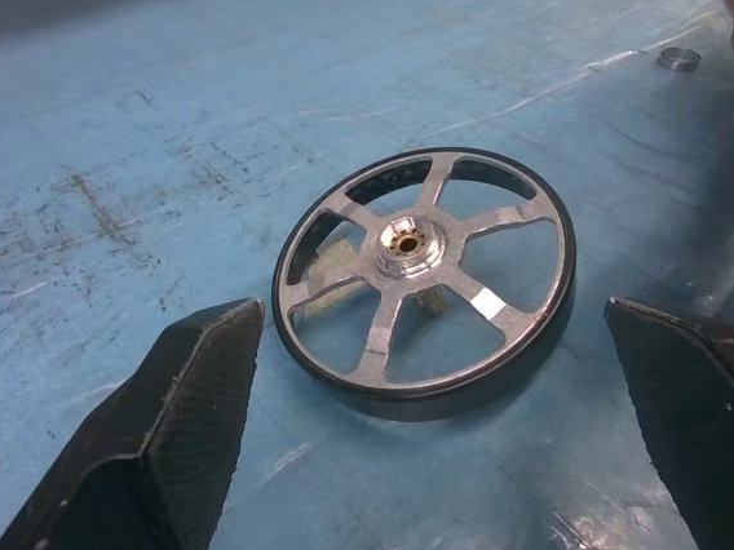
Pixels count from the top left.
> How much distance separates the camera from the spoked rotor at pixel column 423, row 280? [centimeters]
12.9 cm
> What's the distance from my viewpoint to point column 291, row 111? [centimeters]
24.7 cm
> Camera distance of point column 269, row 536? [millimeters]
114 mm
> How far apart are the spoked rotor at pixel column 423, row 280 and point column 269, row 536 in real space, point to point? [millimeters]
71 mm
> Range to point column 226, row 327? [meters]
0.085 m
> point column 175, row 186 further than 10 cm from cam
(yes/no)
yes
